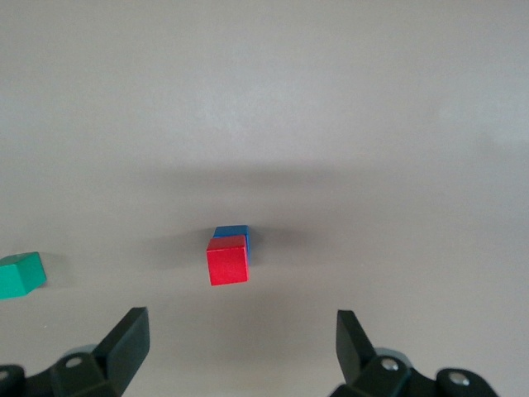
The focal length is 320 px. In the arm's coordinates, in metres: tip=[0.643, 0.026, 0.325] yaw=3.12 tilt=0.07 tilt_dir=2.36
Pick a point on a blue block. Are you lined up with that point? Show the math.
Blue block: at (237, 229)
Spot straight below the gripper: (246, 204)
Offset right in the image ≈ -0.014 m
Offset up in the image ≈ -0.035 m
Image right, in the arm's axes = (cos(yaw), sin(yaw)) = (cos(3.12), sin(3.12)) = (-1.000, 0.022)
Image up, in the arm's axes = (-sin(yaw), cos(yaw)) = (-0.022, -1.000)
Move = offset right · image right + offset up · image up = -0.014 · (-1.000, 0.022) + (-0.035) · (-0.022, -1.000) = (0.015, 0.035) m
Target = tip + move = (0.643, 0.026) + (0.015, 0.035) = (0.658, 0.061) m
Distance to move = √(0.015² + 0.035²) = 0.038 m
Lined up (within 0.02 m)? 0.038 ≥ 0.02, so no
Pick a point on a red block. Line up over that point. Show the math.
Red block: at (226, 255)
Spot straight below the gripper: (246, 204)
Offset right in the image ≈ -0.026 m
Offset up in the image ≈ -0.049 m
Image right, in the arm's axes = (cos(yaw), sin(yaw)) = (cos(3.12), sin(3.12)) = (-1.000, 0.022)
Image up, in the arm's axes = (-sin(yaw), cos(yaw)) = (-0.022, -1.000)
Move = offset right · image right + offset up · image up = -0.026 · (-1.000, 0.022) + (-0.049) · (-0.022, -1.000) = (0.027, 0.048) m
Target = tip + move = (0.643, 0.026) + (0.027, 0.048) = (0.670, 0.074) m
Distance to move = √(0.027² + 0.048²) = 0.055 m
Already lined up (within 0.02 m)? 0.055 ≥ 0.02, so no
